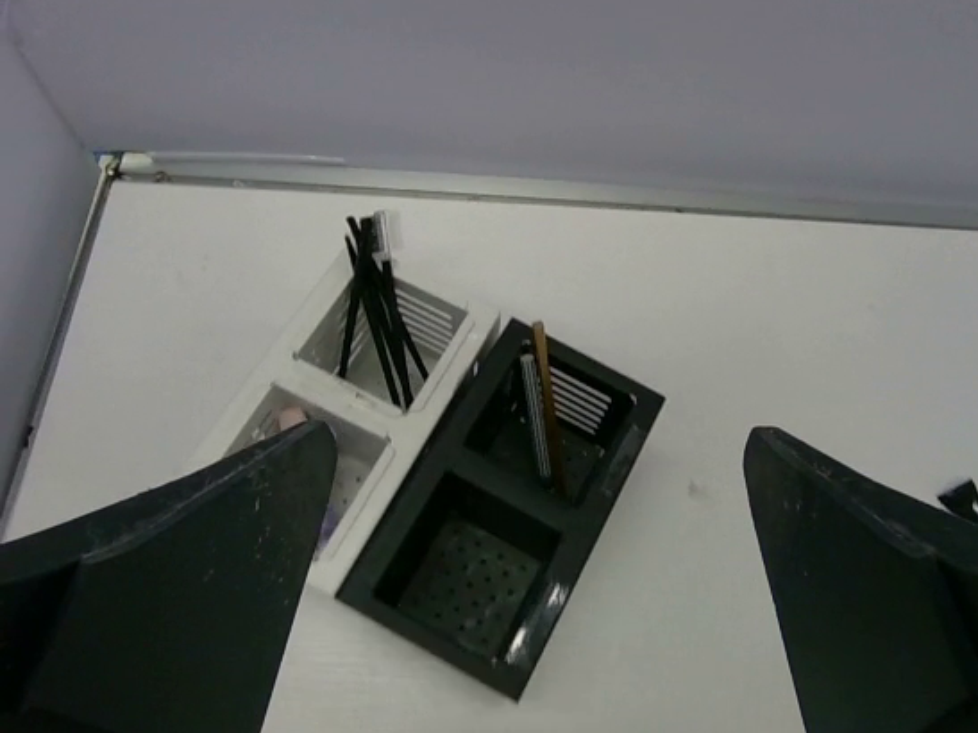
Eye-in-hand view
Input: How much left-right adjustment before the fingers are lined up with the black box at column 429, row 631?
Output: left by 6.3 cm
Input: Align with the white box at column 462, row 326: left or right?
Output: left
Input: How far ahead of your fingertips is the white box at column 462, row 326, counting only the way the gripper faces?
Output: 20.1 cm
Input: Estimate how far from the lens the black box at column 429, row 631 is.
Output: 35.2 cm
